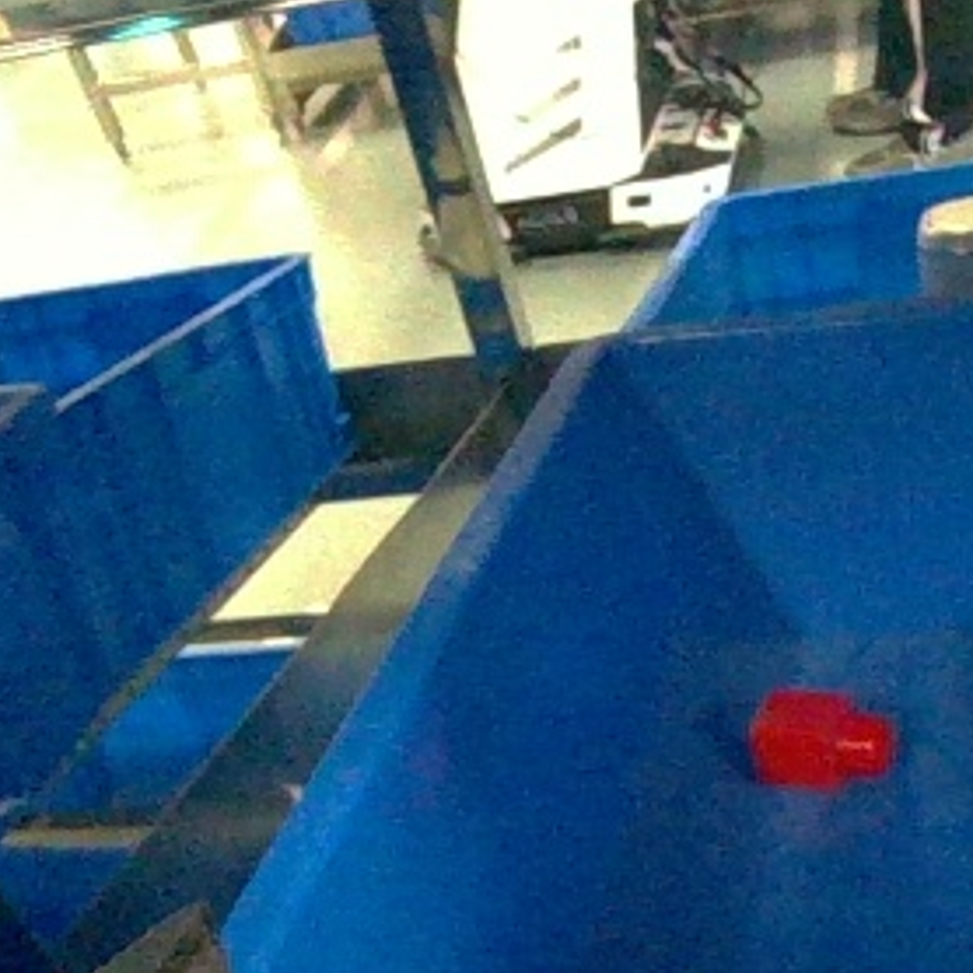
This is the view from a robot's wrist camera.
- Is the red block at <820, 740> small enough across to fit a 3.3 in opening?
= Yep.
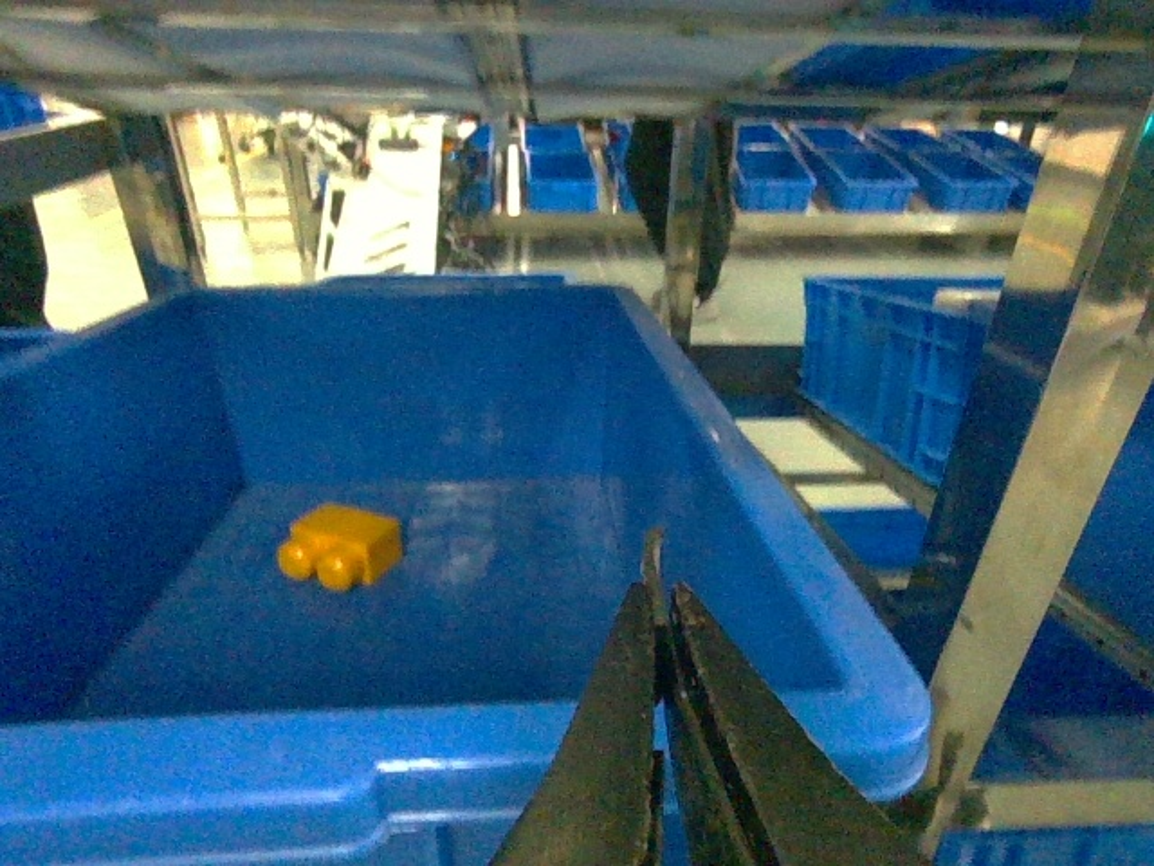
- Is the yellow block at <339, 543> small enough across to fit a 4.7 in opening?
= Yep.
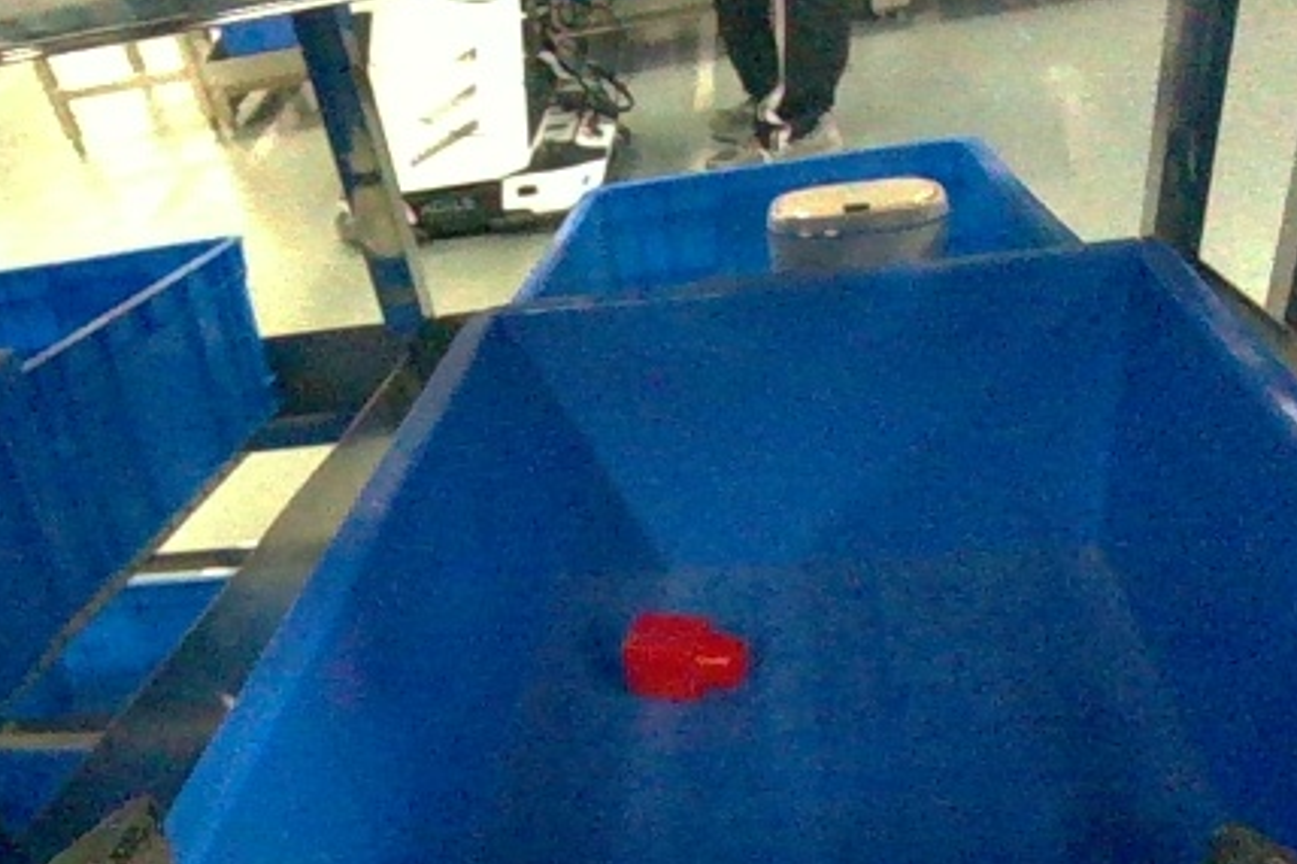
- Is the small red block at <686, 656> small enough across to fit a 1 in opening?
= Nope.
